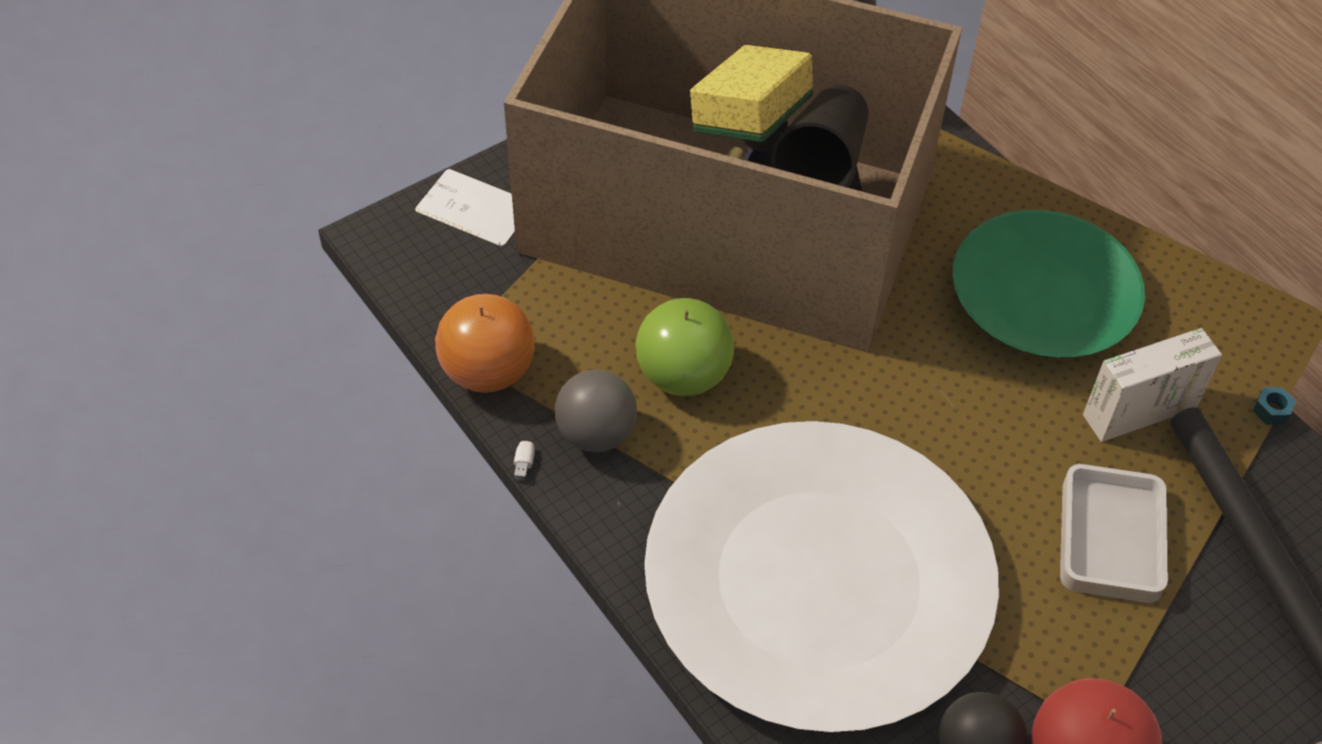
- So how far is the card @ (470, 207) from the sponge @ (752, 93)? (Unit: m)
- about 0.29 metres
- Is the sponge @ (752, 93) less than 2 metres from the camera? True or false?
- true
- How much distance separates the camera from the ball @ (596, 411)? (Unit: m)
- about 1.20 metres
